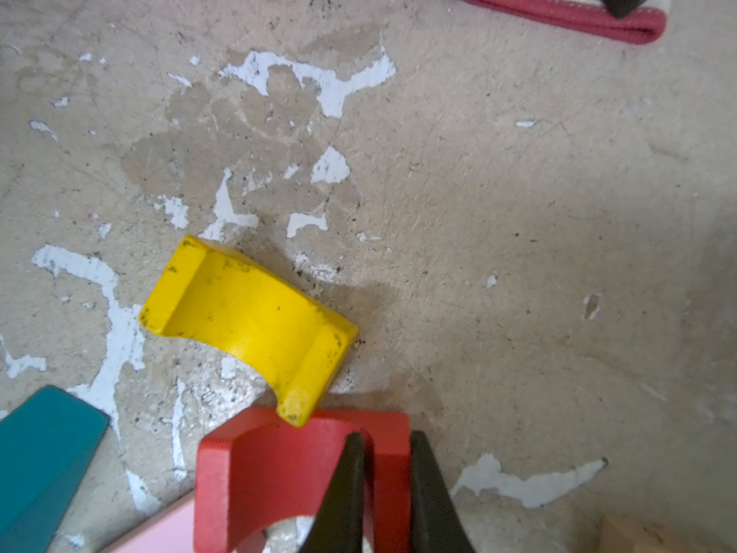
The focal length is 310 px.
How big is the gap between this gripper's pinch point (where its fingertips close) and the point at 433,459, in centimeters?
2.1

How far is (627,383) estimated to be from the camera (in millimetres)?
111

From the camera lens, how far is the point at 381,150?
0.123 m

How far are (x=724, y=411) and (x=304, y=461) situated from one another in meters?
0.152

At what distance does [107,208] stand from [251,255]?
0.202 feet

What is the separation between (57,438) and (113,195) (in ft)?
0.278

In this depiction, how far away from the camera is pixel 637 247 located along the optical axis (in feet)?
0.373

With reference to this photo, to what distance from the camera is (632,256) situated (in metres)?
0.114

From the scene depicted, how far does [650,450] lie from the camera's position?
10.9cm

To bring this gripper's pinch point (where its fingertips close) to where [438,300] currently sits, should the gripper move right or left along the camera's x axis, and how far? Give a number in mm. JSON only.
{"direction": "right", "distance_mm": 24}

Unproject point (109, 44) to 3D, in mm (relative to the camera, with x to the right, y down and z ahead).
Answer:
(-107, -90, 133)

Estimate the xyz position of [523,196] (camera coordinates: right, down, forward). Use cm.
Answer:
(6.0, -2.9, 11.8)

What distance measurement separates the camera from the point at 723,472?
0.107 metres

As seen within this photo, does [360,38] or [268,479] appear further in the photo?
[360,38]

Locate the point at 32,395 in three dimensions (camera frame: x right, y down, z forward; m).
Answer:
(-0.124, 0.041, 0.121)

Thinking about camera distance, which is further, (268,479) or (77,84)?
(77,84)

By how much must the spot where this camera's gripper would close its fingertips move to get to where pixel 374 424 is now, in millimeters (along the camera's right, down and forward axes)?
(-1, -5, 6)

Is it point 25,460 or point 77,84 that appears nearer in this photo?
point 25,460

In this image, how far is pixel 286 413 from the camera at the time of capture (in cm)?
9.0

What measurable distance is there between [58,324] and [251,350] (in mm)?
83

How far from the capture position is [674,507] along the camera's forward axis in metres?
0.107

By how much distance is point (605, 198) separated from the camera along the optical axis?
116mm

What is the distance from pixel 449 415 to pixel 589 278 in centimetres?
7.1

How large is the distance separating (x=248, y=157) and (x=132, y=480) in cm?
12.2

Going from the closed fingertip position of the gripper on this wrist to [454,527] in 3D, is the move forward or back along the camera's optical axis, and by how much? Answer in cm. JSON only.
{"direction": "back", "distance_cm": 3.3}
